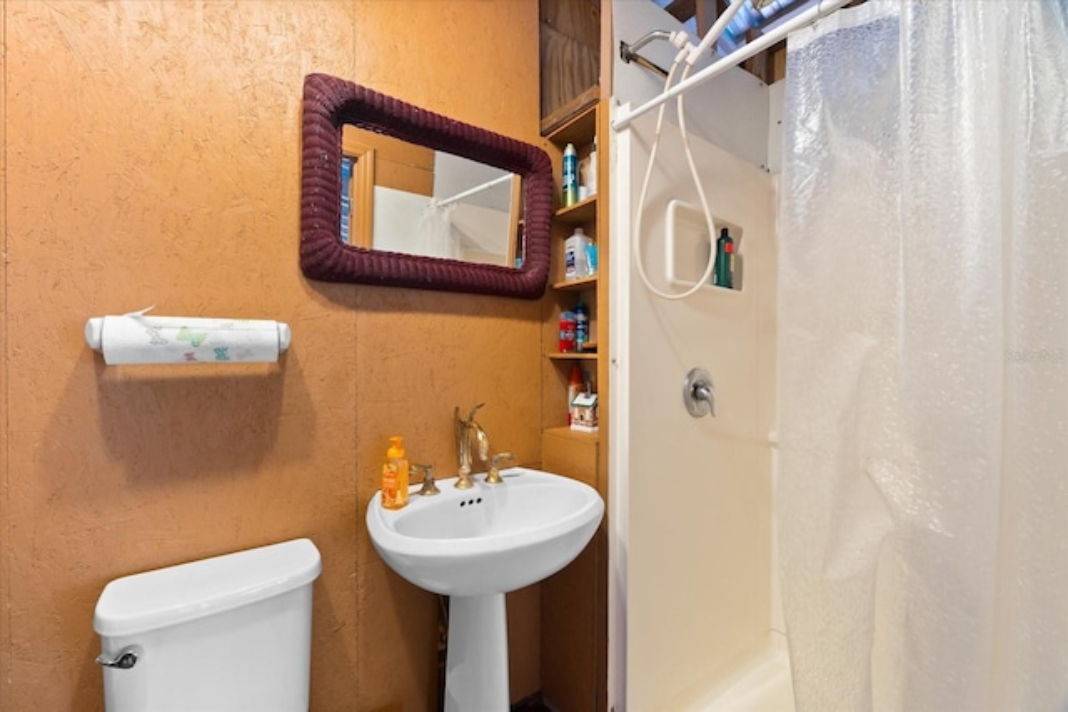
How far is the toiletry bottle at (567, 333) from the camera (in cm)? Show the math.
Opposite edges: (567, 310), (567, 352)
Physical size ≈ 13.3 cm
Size in the image = 352 - 310 = 42 px
Focal length ≈ 470 px
Depth = focal length * physical size / size in the image = 470 * 13.3 / 42 = 148.8 cm
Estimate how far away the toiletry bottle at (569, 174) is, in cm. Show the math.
Opposite edges: (569, 142), (569, 206)
Physical size ≈ 19.6 cm
Size in the image = 206 - 142 = 64 px
Depth = focal length * physical size / size in the image = 470 * 19.6 / 64 = 143.9 cm
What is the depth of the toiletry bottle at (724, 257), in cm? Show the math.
Opposite edges: (725, 227), (723, 287)
Physical size ≈ 19.3 cm
Size in the image = sqrt((725 - 723)^2 + (287 - 227)^2) = 60 px
Depth = focal length * physical size / size in the image = 470 * 19.3 / 60 = 151.2 cm
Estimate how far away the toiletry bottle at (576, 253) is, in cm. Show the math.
Opposite edges: (577, 227), (574, 279)
Physical size ≈ 16.0 cm
Size in the image = sqrt((577 - 574)^2 + (279 - 227)^2) = 52 px
Depth = focal length * physical size / size in the image = 470 * 16.0 / 52 = 144.6 cm
